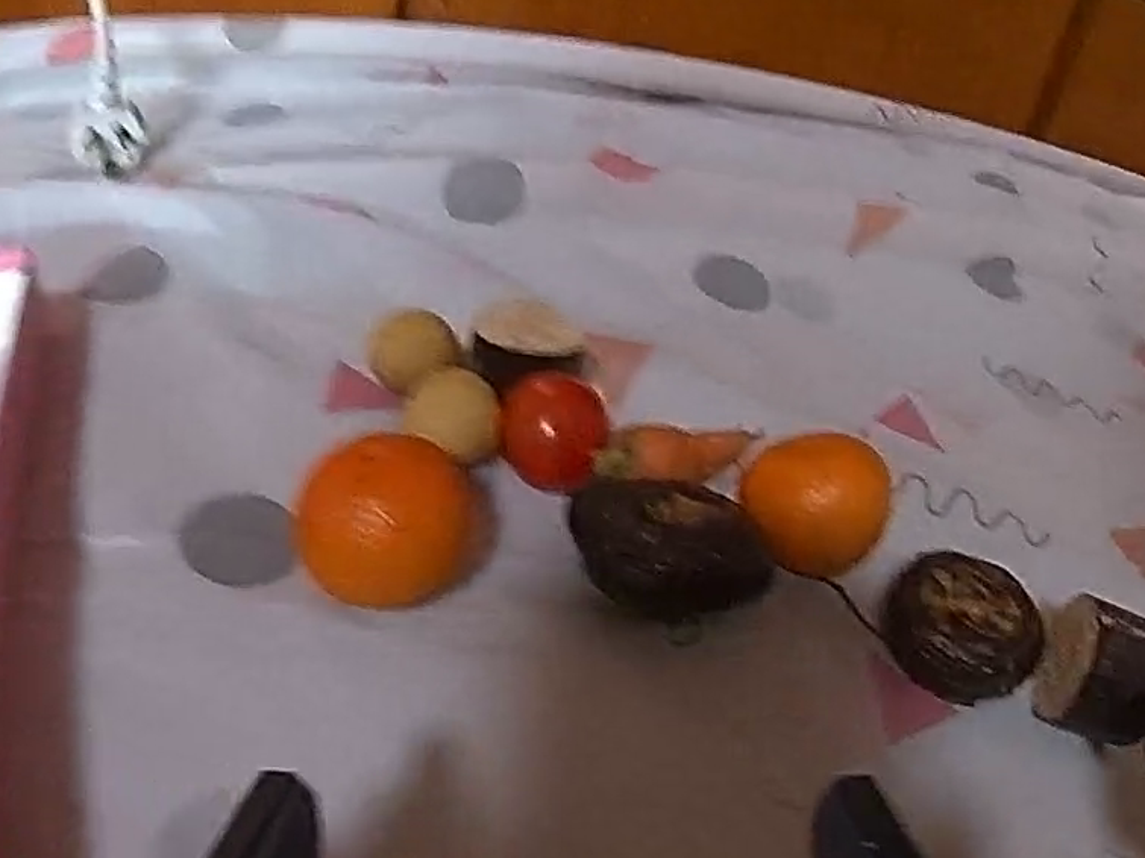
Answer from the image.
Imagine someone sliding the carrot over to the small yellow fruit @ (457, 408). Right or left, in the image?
left
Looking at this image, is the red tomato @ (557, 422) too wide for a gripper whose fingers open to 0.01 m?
Yes.
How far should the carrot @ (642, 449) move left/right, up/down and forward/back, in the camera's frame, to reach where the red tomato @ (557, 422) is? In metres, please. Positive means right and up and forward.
(-0.021, 0.007, -0.001)
